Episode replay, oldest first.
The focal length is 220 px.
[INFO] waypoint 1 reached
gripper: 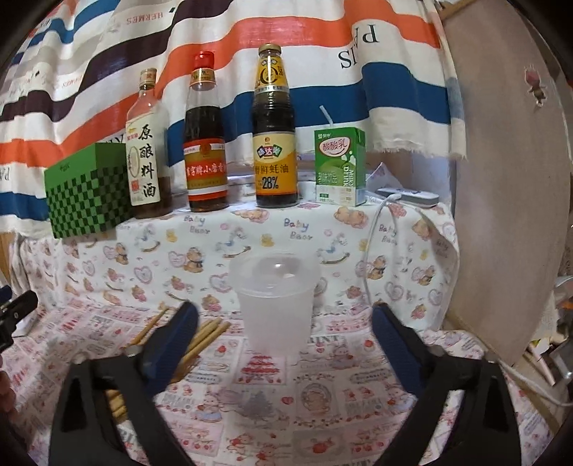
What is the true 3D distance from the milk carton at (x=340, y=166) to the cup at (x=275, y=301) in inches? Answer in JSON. {"answer_in": 7.6}
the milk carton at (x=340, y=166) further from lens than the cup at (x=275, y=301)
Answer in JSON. {"answer": true}
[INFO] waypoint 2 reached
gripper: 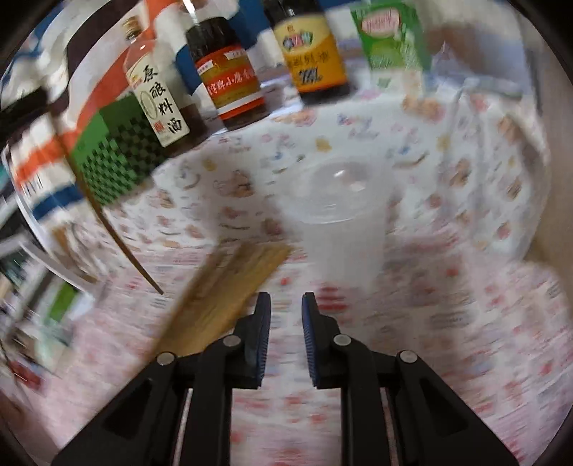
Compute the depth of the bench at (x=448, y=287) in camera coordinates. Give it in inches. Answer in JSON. {"answer_in": 6.1}
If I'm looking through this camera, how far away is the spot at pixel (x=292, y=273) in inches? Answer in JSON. {"answer_in": 9.4}
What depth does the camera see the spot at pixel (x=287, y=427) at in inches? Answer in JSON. {"answer_in": 4.7}
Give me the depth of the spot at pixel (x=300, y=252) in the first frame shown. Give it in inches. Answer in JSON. {"answer_in": 10.5}
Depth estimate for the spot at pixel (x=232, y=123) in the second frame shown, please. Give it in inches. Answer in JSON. {"answer_in": 9.0}
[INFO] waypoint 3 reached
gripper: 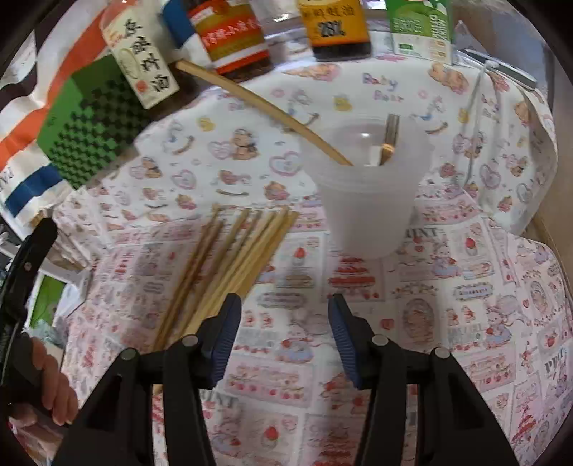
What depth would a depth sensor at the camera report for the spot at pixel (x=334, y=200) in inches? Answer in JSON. {"answer_in": 5.5}
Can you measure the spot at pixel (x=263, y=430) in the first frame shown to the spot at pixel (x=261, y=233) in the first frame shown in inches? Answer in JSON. {"answer_in": 8.6}
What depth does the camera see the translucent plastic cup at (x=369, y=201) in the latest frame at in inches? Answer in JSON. {"answer_in": 4.8}
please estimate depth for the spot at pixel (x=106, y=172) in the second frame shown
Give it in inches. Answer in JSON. {"answer_in": 9.3}
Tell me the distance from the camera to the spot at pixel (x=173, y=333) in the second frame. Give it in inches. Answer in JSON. {"answer_in": 8.7}
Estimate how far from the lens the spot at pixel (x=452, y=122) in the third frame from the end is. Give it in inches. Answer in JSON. {"answer_in": 8.0}
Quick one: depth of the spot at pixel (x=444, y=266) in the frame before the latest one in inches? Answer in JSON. {"answer_in": 6.7}
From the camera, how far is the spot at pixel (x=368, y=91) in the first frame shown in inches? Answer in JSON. {"answer_in": 8.2}
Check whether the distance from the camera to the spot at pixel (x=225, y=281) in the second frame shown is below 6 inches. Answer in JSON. {"answer": false}
